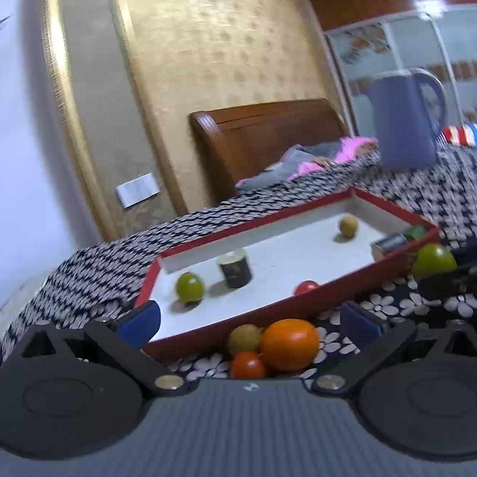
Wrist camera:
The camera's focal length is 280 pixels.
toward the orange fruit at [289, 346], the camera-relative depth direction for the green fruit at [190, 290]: closer
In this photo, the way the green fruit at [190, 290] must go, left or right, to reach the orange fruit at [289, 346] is right.
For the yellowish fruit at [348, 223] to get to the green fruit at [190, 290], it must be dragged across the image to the left.
